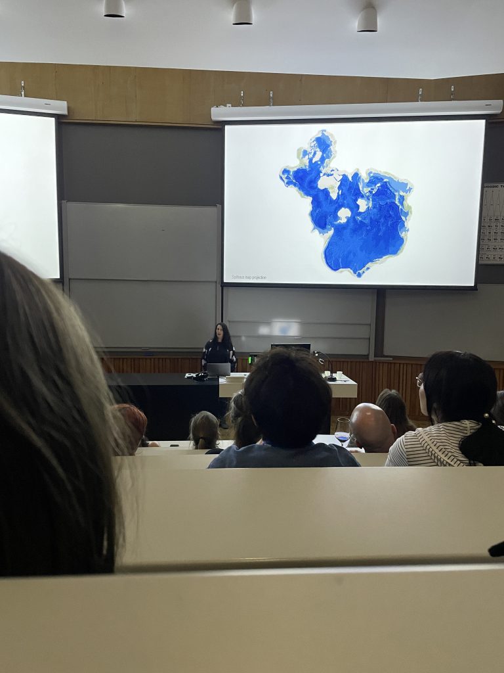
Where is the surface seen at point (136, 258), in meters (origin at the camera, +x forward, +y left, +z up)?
(5.91, 1.34, 0.90)

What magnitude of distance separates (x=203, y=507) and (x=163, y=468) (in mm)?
156

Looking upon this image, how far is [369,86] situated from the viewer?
239 inches

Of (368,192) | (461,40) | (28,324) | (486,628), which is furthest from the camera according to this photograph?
(368,192)

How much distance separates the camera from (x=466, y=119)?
213 inches

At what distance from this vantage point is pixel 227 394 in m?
4.54

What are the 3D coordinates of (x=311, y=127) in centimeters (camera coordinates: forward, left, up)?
(566, -66, 233)

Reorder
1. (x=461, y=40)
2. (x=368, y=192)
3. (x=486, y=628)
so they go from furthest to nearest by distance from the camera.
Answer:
1. (x=368, y=192)
2. (x=461, y=40)
3. (x=486, y=628)

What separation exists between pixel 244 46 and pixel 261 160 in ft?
6.53

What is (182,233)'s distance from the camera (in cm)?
595

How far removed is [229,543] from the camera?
1.49 ft

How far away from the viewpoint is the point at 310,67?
4148 mm

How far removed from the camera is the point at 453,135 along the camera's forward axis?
5480mm

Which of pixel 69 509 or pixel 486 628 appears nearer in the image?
pixel 486 628

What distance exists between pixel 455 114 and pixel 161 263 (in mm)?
3584

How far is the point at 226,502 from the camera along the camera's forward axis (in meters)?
0.54

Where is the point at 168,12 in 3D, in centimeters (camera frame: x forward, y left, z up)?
(322, 53, 205)

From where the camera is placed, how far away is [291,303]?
6.08 meters

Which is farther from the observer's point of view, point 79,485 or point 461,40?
point 461,40

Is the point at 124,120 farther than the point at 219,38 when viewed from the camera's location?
Yes

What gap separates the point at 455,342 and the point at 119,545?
6116mm

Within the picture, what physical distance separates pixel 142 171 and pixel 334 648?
20.4 ft

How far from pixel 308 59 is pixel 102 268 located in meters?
3.23
